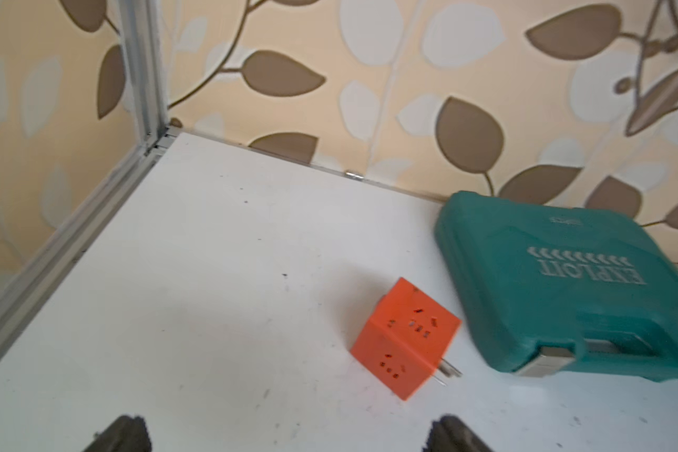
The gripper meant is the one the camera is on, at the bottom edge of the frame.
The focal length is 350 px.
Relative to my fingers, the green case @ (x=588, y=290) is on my right.
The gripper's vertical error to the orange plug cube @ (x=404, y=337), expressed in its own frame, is 10 centimetres down.
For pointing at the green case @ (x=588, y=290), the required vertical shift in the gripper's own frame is down.
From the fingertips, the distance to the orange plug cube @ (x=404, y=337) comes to 20 centimetres.
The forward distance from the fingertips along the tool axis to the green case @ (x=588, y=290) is 22 centimetres.
